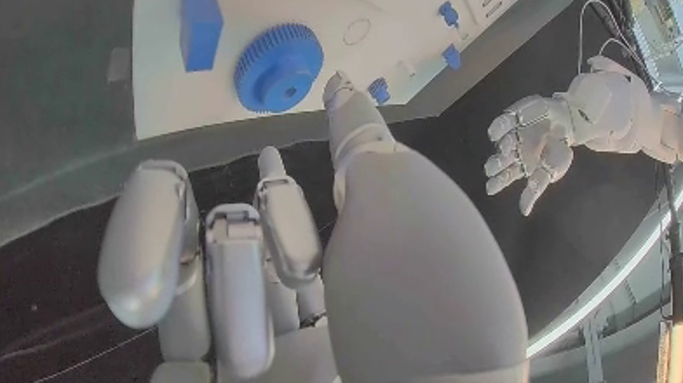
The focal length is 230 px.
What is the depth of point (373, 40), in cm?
18.7
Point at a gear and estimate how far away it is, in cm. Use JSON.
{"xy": [277, 67], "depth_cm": 12.7}
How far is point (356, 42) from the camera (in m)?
0.18
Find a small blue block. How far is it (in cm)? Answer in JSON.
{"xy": [201, 23], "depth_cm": 6.8}
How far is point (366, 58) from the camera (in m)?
0.21
